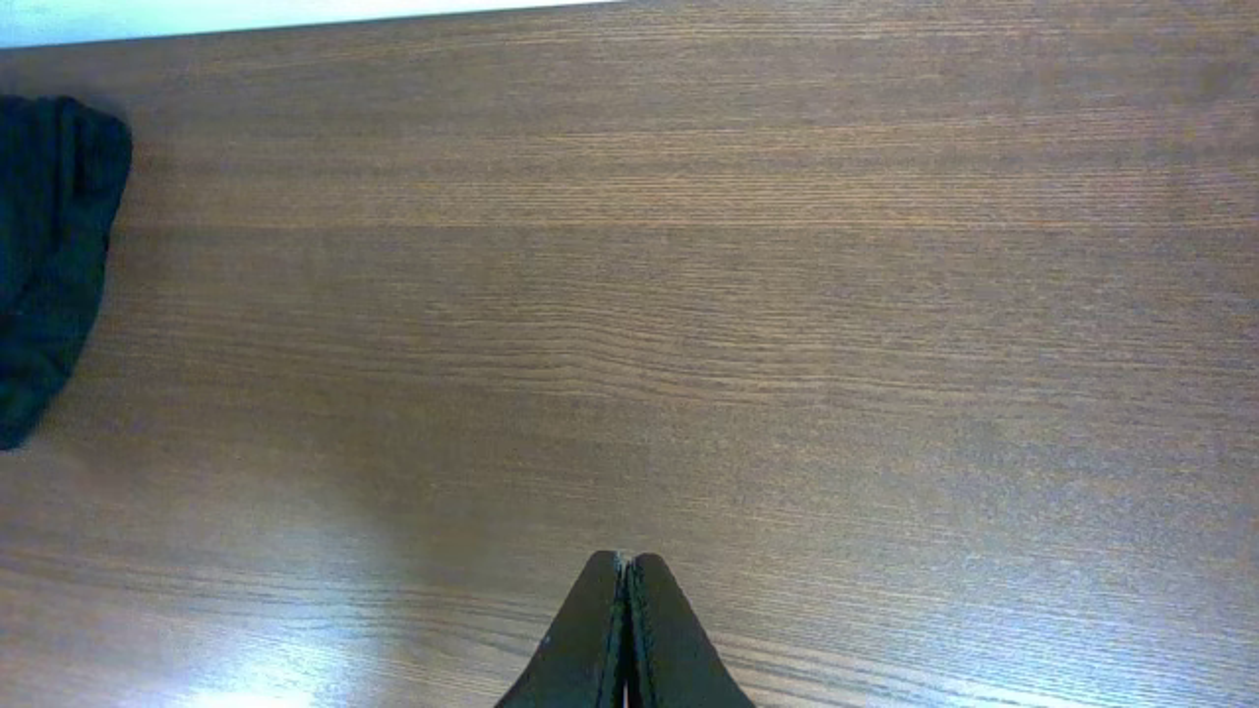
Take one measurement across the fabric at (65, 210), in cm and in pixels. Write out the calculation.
Actual span ~ 20.7 cm
Edge pixels: (65, 99), (65, 382)
Span in the image = 382 - 99 = 283 px
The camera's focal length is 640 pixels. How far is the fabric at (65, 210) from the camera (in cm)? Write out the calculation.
Distance = focal length * actual span / span in the image = 640 * 20.7 / 283 = 46.8 cm
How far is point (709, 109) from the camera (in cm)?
39.3
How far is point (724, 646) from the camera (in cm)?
36.4
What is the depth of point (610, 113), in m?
0.41
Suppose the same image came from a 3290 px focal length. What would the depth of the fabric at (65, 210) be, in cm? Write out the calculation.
Distance = focal length * actual span / span in the image = 3290 * 20.7 / 283 = 240.6 cm
